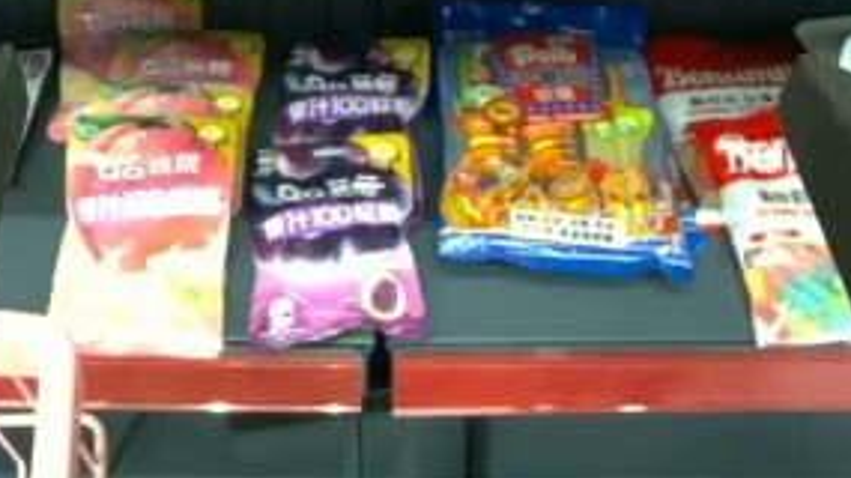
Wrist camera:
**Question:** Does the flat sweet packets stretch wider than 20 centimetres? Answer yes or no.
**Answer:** no

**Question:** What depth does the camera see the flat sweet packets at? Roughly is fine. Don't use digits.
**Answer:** sixty-six centimetres

